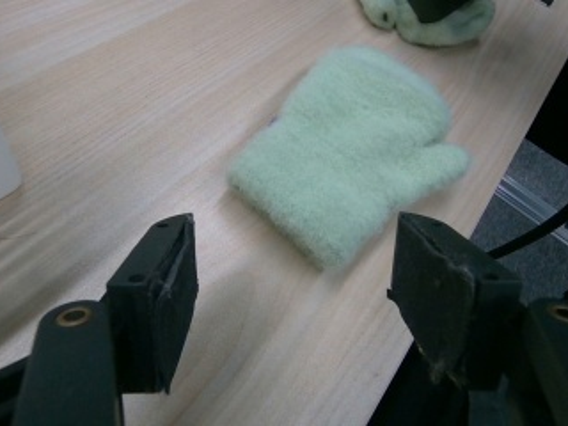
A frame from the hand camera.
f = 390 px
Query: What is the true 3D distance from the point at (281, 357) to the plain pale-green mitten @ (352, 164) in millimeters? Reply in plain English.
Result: In the real scene, the point at (281, 357) and the plain pale-green mitten @ (352, 164) are separated by 78 mm, point to point.
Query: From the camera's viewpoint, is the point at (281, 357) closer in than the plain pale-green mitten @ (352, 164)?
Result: Yes.
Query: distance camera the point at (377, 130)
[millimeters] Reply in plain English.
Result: The estimated depth of the point at (377, 130) from the camera is 164 mm.
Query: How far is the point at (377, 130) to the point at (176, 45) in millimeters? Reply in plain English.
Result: The real-world distance between the point at (377, 130) and the point at (176, 45) is approximately 109 mm.
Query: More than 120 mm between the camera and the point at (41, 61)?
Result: Yes.
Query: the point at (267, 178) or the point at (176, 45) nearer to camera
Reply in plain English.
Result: Between the point at (267, 178) and the point at (176, 45), the one more in the foreground is the point at (267, 178).
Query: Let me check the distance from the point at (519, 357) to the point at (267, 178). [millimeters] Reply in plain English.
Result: The point at (519, 357) and the point at (267, 178) sit about 95 mm from each other.
